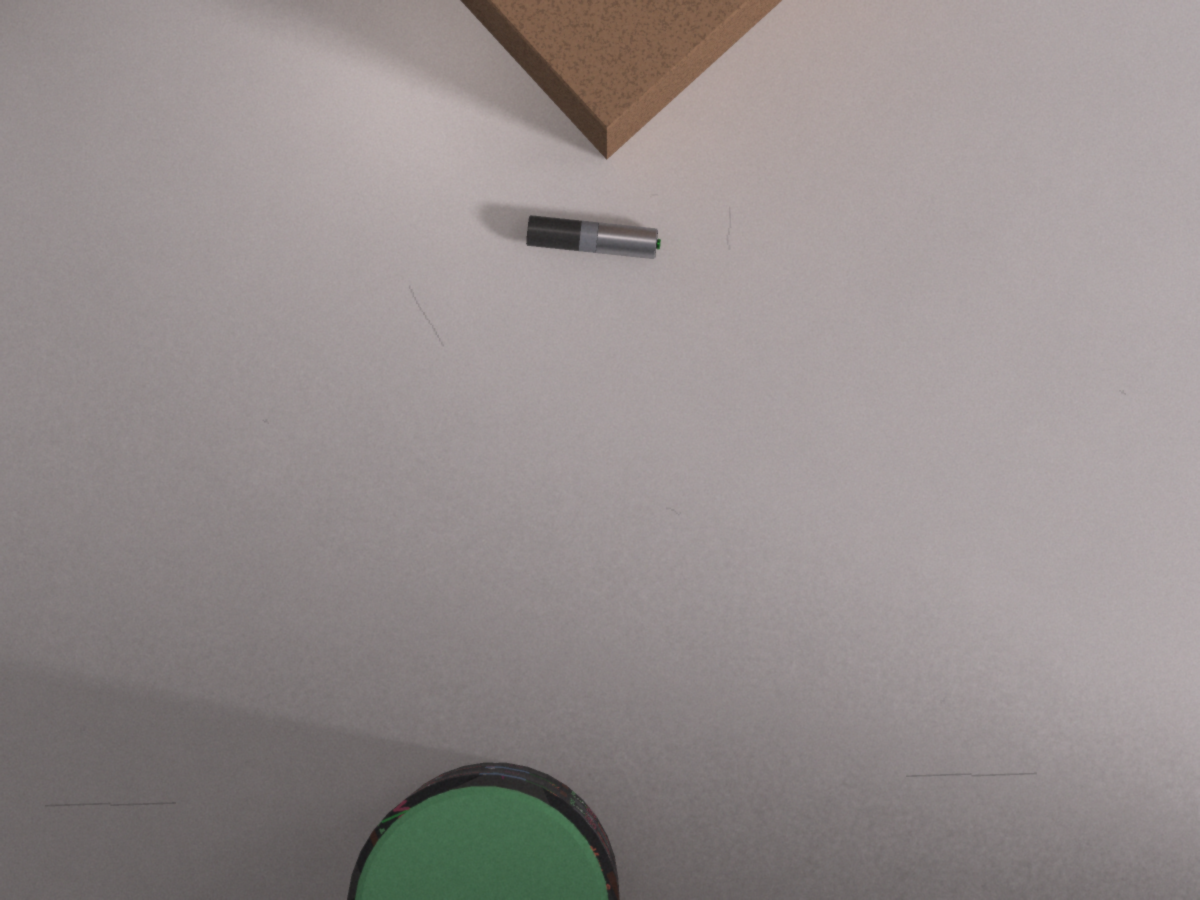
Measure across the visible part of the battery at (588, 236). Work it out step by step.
Physical span ≈ 4.5 cm
Opposite edges: (527, 230), (659, 244)
Span in the image = √((659 − 527)² + (244 − 230)²) = 133 px
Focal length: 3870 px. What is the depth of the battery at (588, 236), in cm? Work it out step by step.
Distance from the camera = focal length × physical span ÷ span in the image = 3870 × 4.5 ÷ 133 = 130.9 cm
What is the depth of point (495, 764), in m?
1.284
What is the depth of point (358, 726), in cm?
131.1
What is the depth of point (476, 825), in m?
1.166
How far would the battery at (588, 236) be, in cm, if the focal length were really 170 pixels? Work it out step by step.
Distance from the camera = focal length × physical span ÷ span in the image = 170 × 4.5 ÷ 133 = 5.8 cm
